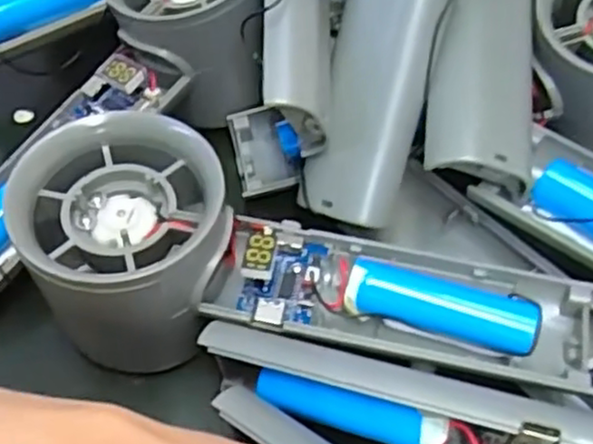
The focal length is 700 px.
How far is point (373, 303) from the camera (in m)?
0.184
